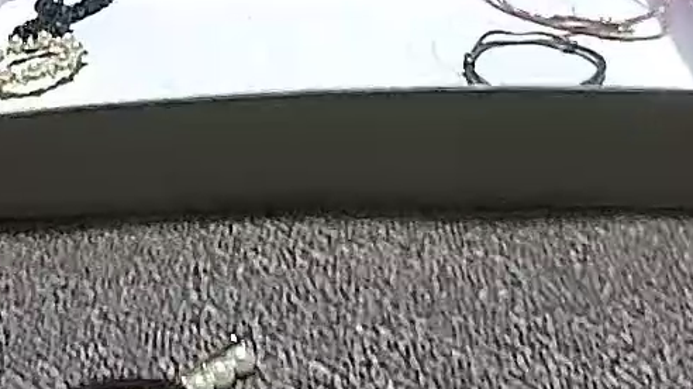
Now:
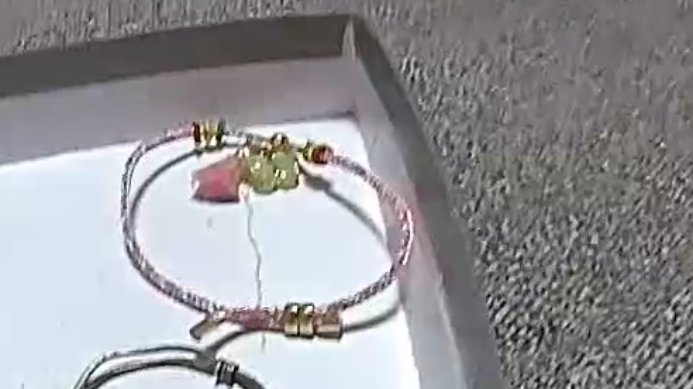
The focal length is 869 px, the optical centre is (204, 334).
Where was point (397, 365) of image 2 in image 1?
[669, 55]
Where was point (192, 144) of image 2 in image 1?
out of view
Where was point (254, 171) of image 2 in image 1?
out of view
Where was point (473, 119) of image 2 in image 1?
out of view
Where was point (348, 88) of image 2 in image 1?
out of view
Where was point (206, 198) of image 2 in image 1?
out of view
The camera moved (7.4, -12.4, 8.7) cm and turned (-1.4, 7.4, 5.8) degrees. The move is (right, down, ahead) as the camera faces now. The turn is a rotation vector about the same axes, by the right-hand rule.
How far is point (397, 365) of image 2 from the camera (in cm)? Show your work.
Same point in image 1: (669, 55)
Lens distortion: too large to triangulate
Depth by eye ~ 18.5 cm
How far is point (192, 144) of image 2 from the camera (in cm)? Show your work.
Same point in image 1: out of view, so can't triangulate
Depth by eye ~ 24.9 cm
